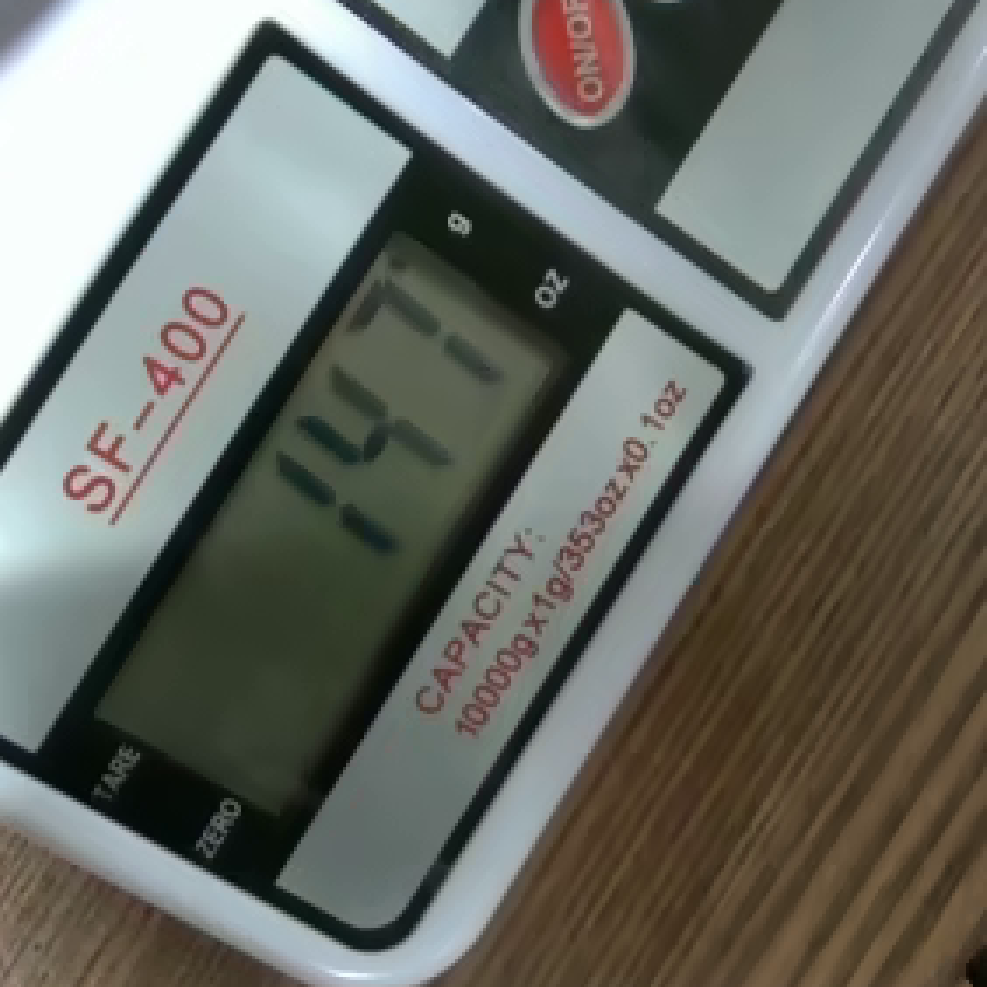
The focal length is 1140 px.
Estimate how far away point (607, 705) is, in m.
0.111
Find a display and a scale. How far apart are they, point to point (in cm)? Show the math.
Display: at (386, 446), depth ≈ 10.5 cm
Scale: at (169, 428), depth ≈ 10.1 cm
Difference across the image ≈ 1.9 cm
Depth difference = 10.5 - 10.1 = 0.4 cm
Total distance = sqrt(difference across the image^2 + depth difference^2) = sqrt(1.9^2 + 0.4^2) = 1.9 cm
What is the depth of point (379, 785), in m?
0.107
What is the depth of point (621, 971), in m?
0.128
